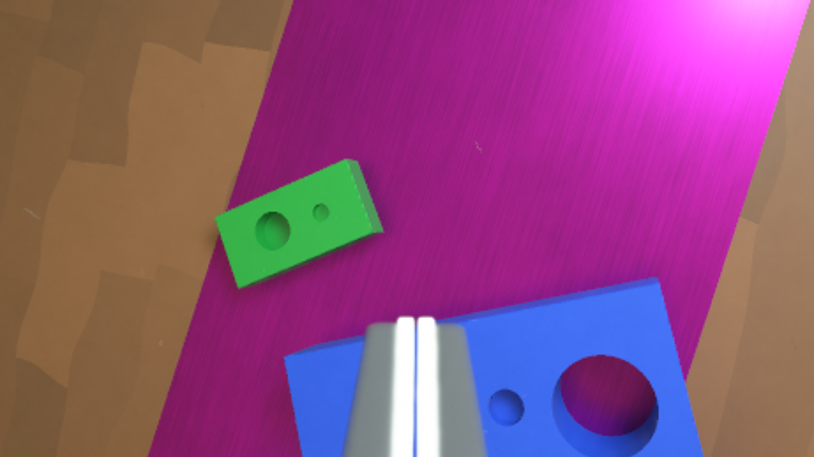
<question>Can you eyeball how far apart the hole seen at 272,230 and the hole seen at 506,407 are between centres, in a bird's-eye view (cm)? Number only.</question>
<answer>16.6</answer>
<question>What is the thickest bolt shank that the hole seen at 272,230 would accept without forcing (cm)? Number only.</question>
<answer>2.3</answer>
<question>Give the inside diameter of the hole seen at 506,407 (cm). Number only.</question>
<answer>1.8</answer>
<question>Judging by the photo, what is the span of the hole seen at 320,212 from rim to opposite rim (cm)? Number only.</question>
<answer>1.0</answer>
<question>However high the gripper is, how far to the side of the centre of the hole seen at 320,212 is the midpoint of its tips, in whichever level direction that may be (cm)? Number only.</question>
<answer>14.9</answer>
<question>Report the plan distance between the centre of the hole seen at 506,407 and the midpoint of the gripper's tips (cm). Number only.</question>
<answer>8.4</answer>
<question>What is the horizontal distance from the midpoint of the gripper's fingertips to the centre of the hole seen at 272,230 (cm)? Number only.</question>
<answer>17.8</answer>
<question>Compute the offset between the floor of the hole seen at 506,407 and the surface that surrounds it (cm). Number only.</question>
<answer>1.0</answer>
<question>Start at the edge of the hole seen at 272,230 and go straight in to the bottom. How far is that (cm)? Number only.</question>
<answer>1.3</answer>
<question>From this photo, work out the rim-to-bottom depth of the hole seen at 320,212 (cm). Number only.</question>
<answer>0.5</answer>
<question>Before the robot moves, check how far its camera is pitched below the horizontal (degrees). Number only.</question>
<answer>74</answer>
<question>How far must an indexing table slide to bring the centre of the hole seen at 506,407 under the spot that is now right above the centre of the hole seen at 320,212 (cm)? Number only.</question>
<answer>14.7</answer>
